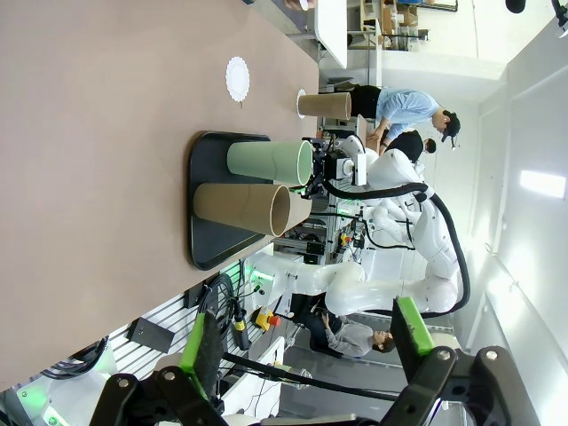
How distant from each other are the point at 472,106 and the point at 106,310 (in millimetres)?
5284

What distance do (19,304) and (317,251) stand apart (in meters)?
2.541

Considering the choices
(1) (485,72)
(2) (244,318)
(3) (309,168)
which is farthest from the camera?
(1) (485,72)

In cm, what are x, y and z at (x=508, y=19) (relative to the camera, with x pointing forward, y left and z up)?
(353.9, -364.7, 320.7)

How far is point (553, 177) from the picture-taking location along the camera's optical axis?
7.940ft

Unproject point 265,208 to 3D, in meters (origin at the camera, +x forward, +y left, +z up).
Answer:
(0.492, 0.027, 0.013)

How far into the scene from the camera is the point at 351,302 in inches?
38.81

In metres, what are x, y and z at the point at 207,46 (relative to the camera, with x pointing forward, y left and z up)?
(0.520, 0.139, 0.311)

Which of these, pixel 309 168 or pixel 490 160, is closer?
pixel 309 168

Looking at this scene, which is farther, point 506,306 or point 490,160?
point 490,160

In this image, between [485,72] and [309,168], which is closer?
[309,168]

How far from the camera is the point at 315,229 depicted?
109.69 inches

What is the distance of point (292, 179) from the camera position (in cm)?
59.5

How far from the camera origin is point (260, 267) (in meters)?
1.121

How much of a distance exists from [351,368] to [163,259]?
398.9 cm

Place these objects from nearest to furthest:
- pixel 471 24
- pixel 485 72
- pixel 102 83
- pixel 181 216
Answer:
pixel 102 83, pixel 181 216, pixel 485 72, pixel 471 24

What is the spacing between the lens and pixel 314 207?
271.7cm

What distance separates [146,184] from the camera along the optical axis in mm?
449

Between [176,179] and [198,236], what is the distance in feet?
0.413

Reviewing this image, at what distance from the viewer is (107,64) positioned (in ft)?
1.105

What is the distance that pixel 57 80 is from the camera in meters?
0.275

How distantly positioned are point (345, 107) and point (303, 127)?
0.185m

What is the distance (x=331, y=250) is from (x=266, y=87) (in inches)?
75.60
